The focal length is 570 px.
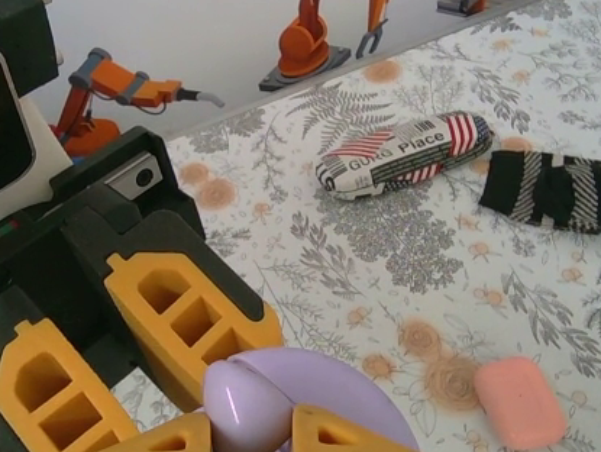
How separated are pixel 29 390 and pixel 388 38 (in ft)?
2.32

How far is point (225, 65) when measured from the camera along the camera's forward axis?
677 millimetres

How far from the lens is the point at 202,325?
0.450ft

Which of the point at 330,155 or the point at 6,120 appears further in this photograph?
the point at 330,155

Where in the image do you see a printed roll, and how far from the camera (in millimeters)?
(406, 152), 519 millimeters

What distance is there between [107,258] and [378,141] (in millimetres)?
430

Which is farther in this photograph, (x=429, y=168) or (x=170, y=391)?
(x=429, y=168)

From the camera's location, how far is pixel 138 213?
145 millimetres

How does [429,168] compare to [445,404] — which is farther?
[429,168]

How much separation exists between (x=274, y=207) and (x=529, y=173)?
0.750ft

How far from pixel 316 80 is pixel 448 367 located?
0.37 m

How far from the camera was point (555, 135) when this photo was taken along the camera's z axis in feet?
1.82

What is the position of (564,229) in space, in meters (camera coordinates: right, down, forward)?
(0.213, 0.003, 0.484)

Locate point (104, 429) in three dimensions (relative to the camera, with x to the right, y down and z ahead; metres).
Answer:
(-0.041, 0.042, 0.115)

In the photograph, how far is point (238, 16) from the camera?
640mm

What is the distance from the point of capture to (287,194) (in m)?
0.55

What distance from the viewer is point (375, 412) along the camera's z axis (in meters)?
0.11

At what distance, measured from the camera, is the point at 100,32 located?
0.58 meters
